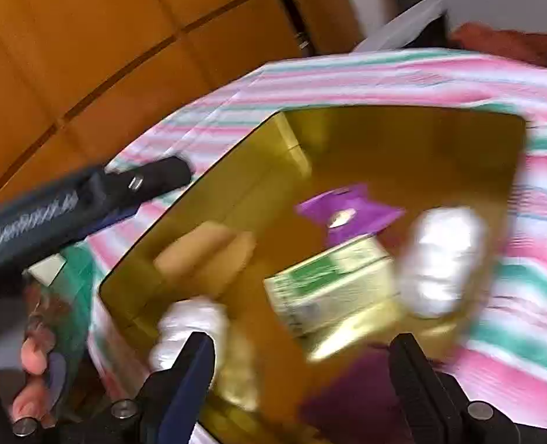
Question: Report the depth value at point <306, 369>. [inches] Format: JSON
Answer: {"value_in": 7.9}

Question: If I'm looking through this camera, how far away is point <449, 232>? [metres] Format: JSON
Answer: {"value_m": 0.178}

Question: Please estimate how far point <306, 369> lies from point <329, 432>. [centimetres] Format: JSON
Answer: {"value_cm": 6.1}

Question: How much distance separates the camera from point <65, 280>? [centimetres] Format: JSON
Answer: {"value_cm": 45.6}

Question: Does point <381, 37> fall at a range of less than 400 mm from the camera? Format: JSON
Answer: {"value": false}

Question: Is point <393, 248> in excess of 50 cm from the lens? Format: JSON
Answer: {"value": false}

